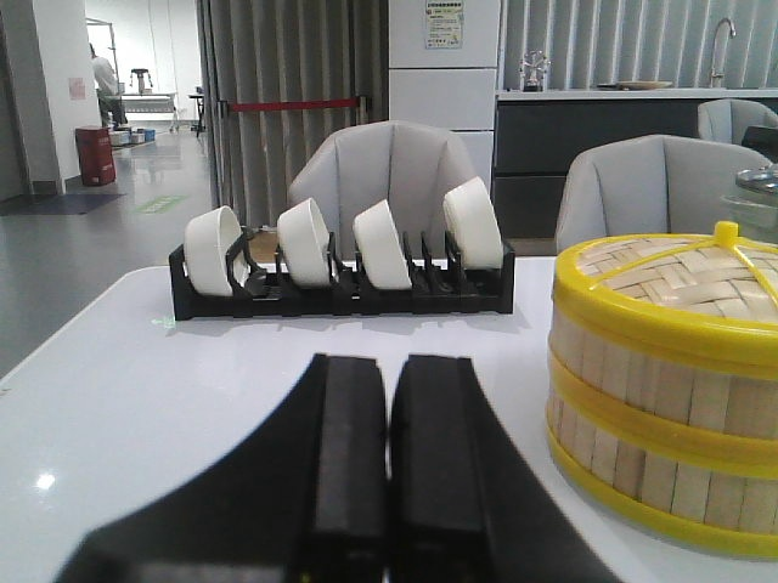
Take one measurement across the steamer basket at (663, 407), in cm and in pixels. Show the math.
Actual size ≈ 20.3 cm
Edge pixels: (662, 235), (662, 532)
Size in the image = 532 - 235 = 297 px
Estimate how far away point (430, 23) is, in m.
3.172
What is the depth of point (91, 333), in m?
0.669
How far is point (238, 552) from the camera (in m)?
0.068
